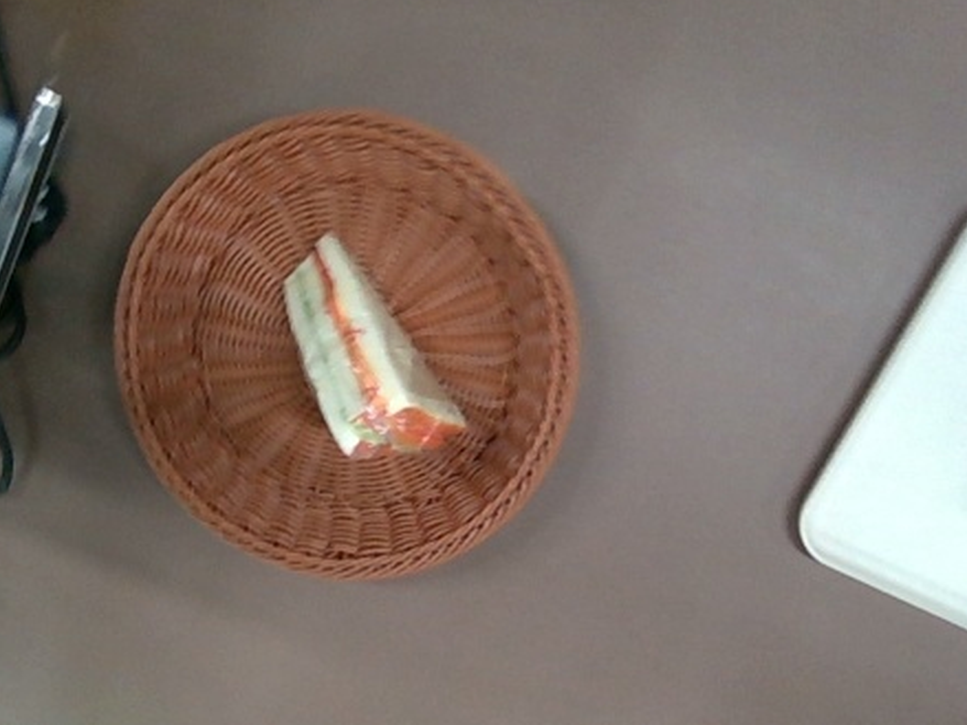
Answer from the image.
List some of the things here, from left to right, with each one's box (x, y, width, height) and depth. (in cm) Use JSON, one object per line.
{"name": "brown wicker basket", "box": [117, 112, 460, 468], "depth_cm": 59.4}
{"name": "wrapped sandwich", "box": [284, 234, 181, 222], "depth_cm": 46.9}

